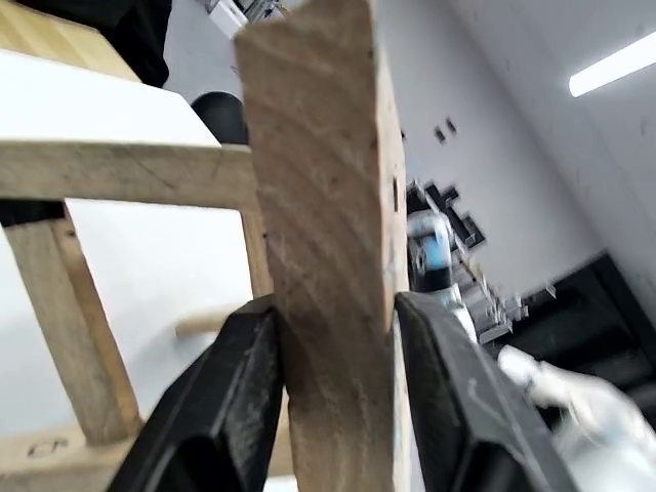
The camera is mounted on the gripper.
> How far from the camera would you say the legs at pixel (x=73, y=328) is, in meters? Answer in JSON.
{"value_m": 0.117}
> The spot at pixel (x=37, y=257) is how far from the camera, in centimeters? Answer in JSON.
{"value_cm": 11.0}
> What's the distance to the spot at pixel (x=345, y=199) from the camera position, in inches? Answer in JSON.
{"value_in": 2.8}
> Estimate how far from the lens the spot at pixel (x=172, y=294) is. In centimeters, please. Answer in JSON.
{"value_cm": 35.1}
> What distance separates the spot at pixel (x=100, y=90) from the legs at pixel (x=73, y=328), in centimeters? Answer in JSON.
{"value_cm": 50.4}
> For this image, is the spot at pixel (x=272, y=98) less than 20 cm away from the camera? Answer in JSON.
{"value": true}
